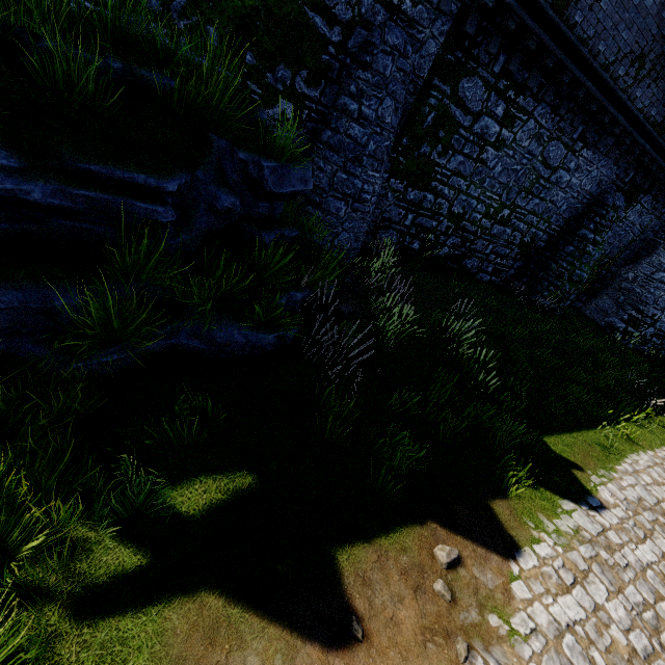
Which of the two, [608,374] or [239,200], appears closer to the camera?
[239,200]

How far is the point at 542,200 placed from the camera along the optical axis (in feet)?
46.5

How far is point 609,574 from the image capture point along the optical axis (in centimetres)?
509

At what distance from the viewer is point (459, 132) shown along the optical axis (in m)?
10.8

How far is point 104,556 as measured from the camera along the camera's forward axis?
3.02 metres

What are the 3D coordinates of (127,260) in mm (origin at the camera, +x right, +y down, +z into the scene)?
(-2400, -845, 3889)

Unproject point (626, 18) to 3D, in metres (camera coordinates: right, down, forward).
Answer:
(8.52, -9.12, 9.65)

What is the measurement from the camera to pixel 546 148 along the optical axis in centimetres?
1241

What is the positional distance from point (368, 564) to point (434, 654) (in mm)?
978

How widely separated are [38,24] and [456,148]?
10857 mm

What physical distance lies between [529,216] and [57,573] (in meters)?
17.6

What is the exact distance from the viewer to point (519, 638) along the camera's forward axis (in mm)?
3871

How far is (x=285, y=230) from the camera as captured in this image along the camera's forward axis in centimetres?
683

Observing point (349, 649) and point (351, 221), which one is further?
point (351, 221)

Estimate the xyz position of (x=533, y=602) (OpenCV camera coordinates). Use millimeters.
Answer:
(2610, 3500, 4316)

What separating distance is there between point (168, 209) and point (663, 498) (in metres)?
11.3

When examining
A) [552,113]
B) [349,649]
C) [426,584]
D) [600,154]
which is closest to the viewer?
[349,649]

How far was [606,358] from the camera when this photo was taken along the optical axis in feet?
43.9

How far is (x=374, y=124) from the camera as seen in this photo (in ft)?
28.9

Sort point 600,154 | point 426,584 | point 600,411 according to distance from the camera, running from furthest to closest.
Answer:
point 600,154, point 600,411, point 426,584

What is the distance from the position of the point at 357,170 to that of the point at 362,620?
9.33m

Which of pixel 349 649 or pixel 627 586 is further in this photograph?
pixel 627 586

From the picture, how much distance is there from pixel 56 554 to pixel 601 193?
20735 mm
